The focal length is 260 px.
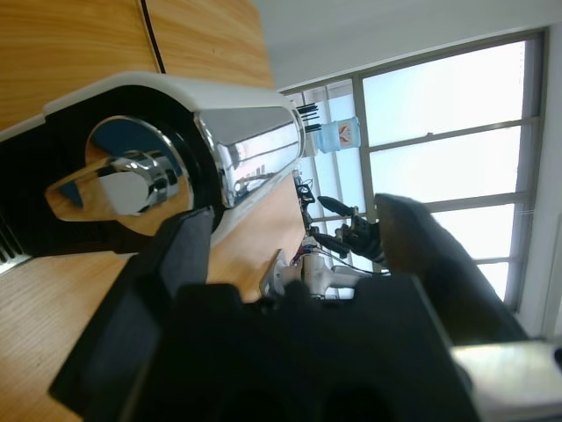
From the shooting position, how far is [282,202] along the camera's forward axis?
35.44 inches

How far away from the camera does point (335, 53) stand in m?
1.967

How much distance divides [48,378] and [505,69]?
2877mm

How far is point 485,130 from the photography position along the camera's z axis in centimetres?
212.0

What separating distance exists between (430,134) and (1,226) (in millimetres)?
2621

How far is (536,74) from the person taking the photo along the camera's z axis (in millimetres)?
1875

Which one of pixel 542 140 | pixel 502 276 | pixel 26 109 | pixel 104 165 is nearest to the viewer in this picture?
pixel 104 165

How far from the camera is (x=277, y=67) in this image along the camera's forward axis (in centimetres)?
209.3

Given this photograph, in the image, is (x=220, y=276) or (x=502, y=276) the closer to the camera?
(x=220, y=276)

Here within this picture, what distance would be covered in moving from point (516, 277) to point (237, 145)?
10.728 feet

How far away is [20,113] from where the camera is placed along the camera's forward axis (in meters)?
0.222

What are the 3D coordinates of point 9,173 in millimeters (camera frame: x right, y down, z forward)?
(-187, -37, 170)

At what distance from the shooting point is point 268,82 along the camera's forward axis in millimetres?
880

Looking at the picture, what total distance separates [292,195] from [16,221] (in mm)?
890

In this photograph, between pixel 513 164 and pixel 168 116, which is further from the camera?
pixel 513 164

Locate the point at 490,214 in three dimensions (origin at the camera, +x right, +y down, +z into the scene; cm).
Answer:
(183.8, -11.7, 234.2)

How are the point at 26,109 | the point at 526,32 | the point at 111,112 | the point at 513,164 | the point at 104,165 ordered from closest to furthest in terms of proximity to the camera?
the point at 104,165
the point at 111,112
the point at 26,109
the point at 526,32
the point at 513,164

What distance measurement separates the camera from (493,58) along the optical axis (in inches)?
76.13

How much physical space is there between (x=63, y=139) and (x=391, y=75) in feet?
8.252

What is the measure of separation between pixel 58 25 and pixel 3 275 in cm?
25.3

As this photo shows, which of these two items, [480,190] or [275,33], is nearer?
[275,33]

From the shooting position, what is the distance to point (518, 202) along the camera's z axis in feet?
7.354

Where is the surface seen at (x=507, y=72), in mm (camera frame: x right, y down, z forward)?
(1685, -1188, 1943)
